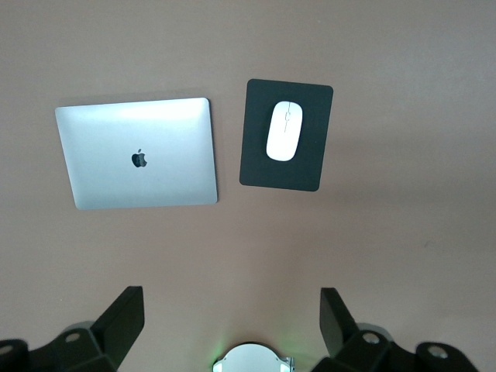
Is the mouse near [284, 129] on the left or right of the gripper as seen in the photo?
right
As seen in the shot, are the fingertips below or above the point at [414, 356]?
above
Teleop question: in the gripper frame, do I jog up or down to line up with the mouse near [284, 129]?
up
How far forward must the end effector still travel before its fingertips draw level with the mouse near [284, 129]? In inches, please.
16.4 in
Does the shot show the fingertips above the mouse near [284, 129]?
no
